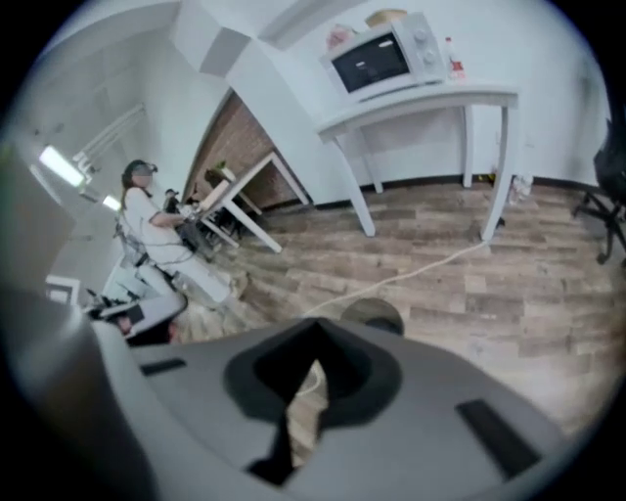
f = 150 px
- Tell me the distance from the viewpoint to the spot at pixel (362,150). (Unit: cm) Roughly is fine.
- 101 centimetres
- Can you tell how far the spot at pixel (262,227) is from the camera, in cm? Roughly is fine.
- 210 centimetres
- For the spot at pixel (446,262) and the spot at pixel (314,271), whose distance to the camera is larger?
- the spot at pixel (314,271)
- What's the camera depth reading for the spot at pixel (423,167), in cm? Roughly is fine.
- 90 centimetres
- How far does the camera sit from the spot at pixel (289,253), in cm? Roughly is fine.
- 138 centimetres
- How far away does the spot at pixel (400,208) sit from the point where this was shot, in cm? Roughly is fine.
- 101 centimetres
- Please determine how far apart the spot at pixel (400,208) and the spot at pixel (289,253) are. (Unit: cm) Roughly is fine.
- 104 centimetres
